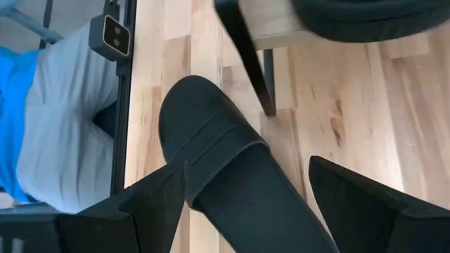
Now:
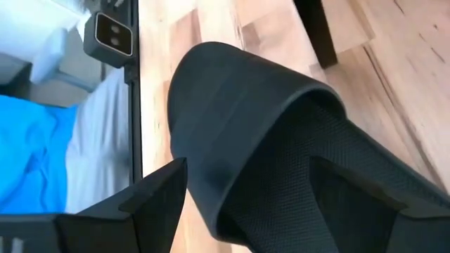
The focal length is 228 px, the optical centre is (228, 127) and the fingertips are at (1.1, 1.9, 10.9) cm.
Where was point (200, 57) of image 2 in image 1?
[190, 89]
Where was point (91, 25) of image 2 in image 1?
[100, 26]
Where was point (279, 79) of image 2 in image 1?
[242, 131]
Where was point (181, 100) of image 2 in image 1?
[171, 122]
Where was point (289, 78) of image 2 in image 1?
[248, 133]
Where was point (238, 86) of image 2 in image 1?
[218, 126]
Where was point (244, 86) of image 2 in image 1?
[222, 128]
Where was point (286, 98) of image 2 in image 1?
[243, 145]
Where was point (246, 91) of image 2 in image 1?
[222, 132]
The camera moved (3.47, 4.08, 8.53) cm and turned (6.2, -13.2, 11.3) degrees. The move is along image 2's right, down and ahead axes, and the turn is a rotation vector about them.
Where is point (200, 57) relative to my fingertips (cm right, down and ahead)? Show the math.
Same point in image 1: (190, 89)
Lens distortion: small
With the camera's turn undone = (190, 89) rotated by (-6.2, 13.2, -11.3) degrees = (239, 117)
Shift in y = 117 − 57 = 60 px
Pixels from centre = 117 − 127 = -10 px
Depth = (focal length × move down − pixels from centre × move ahead) ÷ shift = (228 × 4.08 − (-10) × 8.53) ÷ 60 = (930.24 − (-85.3)) ÷ 60 = 1015.54 ÷ 60 = 16.9 cm
Right of the camera = (x − centre x) × depth ÷ focal length = (200 − 228) × 16.9 ÷ 228 = -2.1 cm
Down from the camera = (y − centre y) × depth ÷ focal length = (57 − 127) × 16.9 ÷ 228 = -5.2 cm
From the fingertips = (right, down, depth) − fingertips = (-2.1, -5.2, 16.9) − (1.1, 1.9, 10.9) = (-3.2, -7.1, 6.0) cm
Would the fingertips close on that exact spot? no
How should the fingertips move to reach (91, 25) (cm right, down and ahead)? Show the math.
Same point in image 1: (100, 26)
Lens distortion: small
With the camera's turn undone = (100, 26) rotated by (-6.2, 13.2, -11.3) degrees = (153, 81)
Shift in x = 153 − 91 = 62 px
Pixels from centre = 153 − 228 = -75 px
Depth = (focal length × move right − pixels from centre × move ahead) ÷ shift = (228 × 3.47 − (-75) × 8.53) ÷ 62 = (791.16 − (-639.75)) ÷ 62 = 1430.91 ÷ 62 = 23.1 cm
Right of the camera ≈ -14.1 cm
Down from the camera ≈ -10.4 cm
From the fingertips = (right, down, depth) − fingertips = (-14.1, -10.4, 23.1) − (1.1, 1.9, 10.9) = (-15.2, -12.3, 12.2) cm
Would the fingertips close on that exact spot? no
